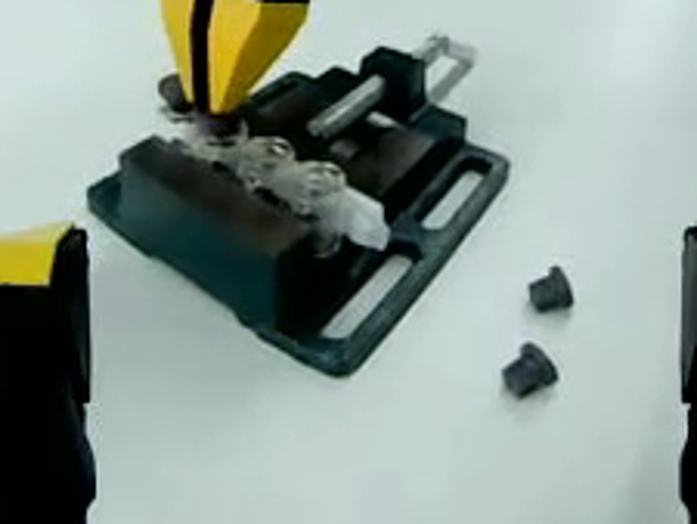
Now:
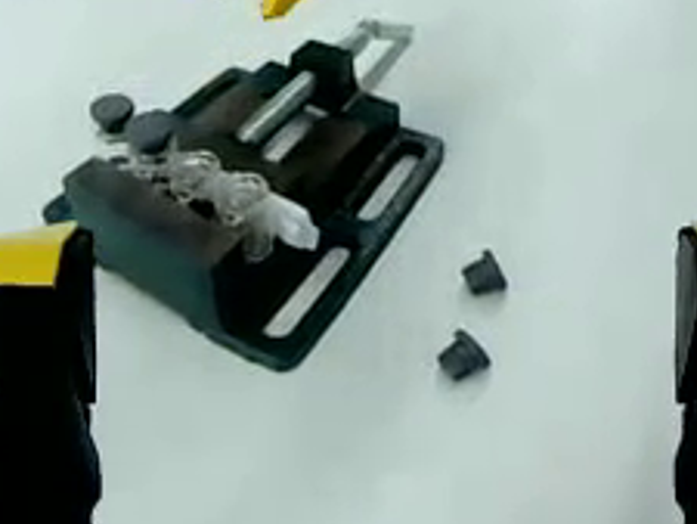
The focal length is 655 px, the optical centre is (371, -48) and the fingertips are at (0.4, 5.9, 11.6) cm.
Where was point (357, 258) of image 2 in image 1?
[419, 267]
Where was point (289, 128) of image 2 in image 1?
[354, 132]
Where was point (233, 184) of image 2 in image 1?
[306, 174]
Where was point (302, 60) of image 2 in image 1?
[372, 65]
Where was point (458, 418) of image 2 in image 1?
[521, 432]
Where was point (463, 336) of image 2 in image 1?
[531, 349]
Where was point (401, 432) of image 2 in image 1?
[461, 443]
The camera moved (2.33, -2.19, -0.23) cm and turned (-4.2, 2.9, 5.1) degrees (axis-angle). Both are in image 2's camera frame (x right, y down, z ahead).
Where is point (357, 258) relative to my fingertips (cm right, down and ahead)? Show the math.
In image 1: (419, 267)
Lens distortion: too large to triangulate
Depth ≈ 25.0 cm
Right of the camera ≈ -0.6 cm
Down from the camera ≈ 12.7 cm
From the fingertips = (right, down, depth) - fingertips = (-0.6, 12.7, 25.0) - (0.4, 5.9, 11.6) = (-1.0, 6.8, 13.4) cm
Between the fingers? no
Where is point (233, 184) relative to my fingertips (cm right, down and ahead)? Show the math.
In image 1: (306, 174)
Lens distortion: too large to triangulate
Depth ≈ 22.7 cm
Right of the camera ≈ -5.1 cm
Down from the camera ≈ 8.5 cm
From the fingertips = (right, down, depth) - fingertips = (-5.1, 8.5, 22.7) - (0.4, 5.9, 11.6) = (-5.5, 2.6, 11.1) cm
Between the fingers? no
